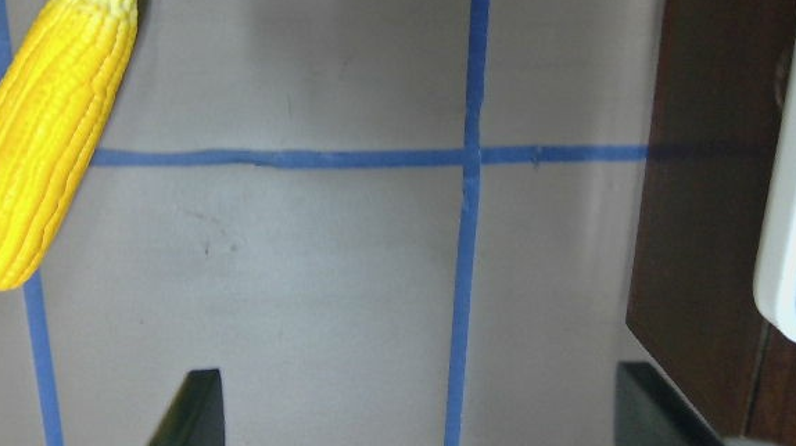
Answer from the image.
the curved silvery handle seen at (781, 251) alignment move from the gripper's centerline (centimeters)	13.8 right, 1.2 up
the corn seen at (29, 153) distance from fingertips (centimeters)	20.4
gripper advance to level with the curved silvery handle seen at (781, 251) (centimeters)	7.5
